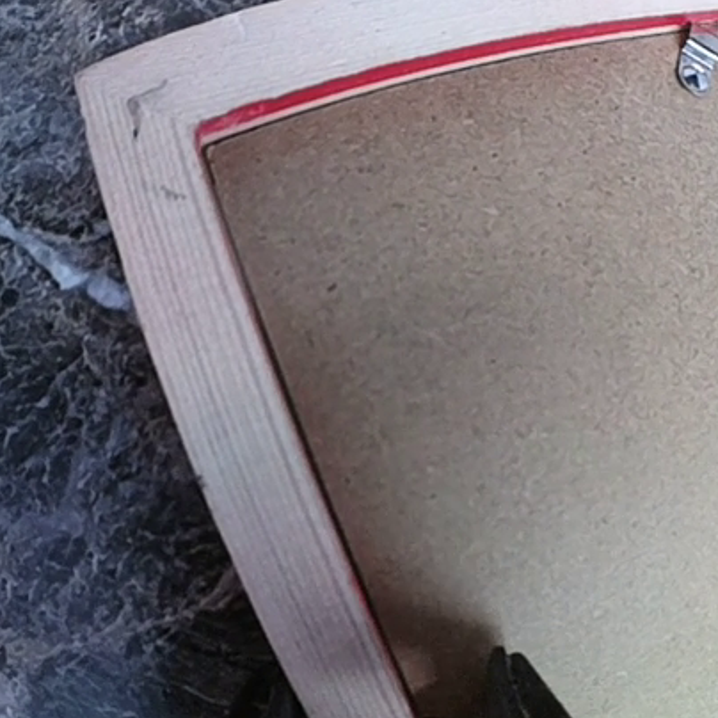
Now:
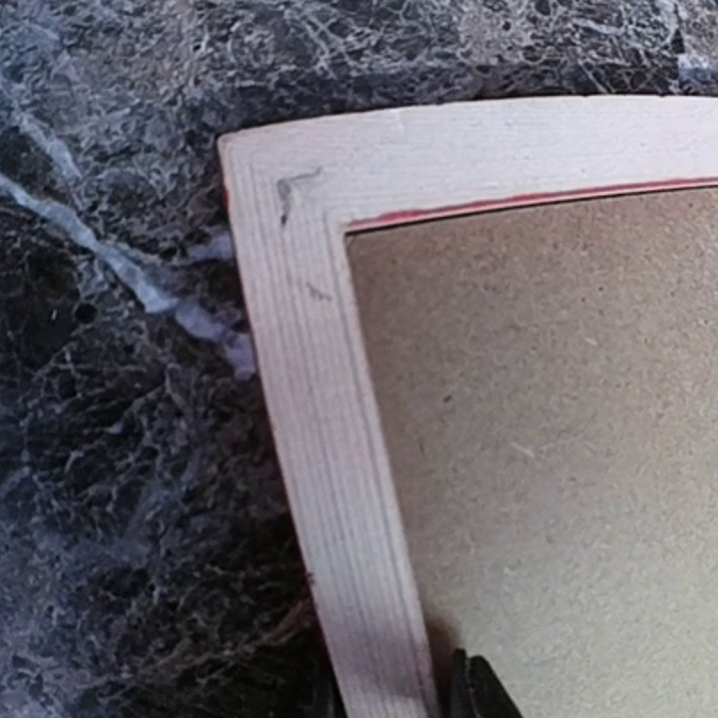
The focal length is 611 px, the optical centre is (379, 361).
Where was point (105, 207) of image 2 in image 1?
[20, 197]
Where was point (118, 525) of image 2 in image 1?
[54, 495]
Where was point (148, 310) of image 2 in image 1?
[63, 287]
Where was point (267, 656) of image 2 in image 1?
[207, 621]
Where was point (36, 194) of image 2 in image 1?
out of view
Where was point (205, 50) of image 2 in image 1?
[99, 38]
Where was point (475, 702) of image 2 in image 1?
on the gripper
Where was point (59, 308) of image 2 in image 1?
out of view
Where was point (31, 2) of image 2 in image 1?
out of view
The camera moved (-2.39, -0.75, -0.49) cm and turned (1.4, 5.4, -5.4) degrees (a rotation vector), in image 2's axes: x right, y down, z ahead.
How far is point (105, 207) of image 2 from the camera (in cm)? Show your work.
Match in image 1: (20, 197)
Lens distortion: too large to triangulate
Depth ≈ 9.2 cm
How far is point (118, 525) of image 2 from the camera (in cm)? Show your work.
Match in image 1: (54, 495)
Lens distortion: too large to triangulate
Depth ≈ 9.3 cm
